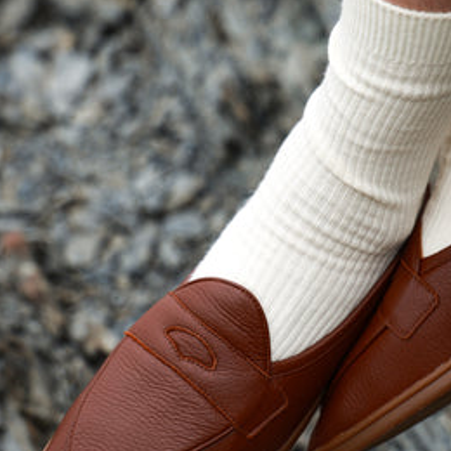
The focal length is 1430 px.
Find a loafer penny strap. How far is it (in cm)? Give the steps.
Location: (210, 365)
Endpoints: (146, 313), (273, 418)
Size in the image = sqrt((273 - 146)^2 + (418 - 313)^2) = 165 px
True size: about 9.0 cm
Distance = focal length * true size / size in the image = 1430 * 9.0 / 165 = 78.0 cm
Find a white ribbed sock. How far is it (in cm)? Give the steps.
Location: (354, 162)
Endpoints: (274, 356), (434, 16)
Size in the image = sqrt((434 - 274)^2 + (356 - 16)^2) = 376 px
True size: about 20.5 cm
Distance = focal length * true size / size in the image = 1430 * 20.5 / 376 = 78.0 cm
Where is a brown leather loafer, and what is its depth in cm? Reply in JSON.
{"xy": [183, 413], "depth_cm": 76.5}
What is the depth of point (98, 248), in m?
1.156
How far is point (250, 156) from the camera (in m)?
1.197
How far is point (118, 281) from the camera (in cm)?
112.0
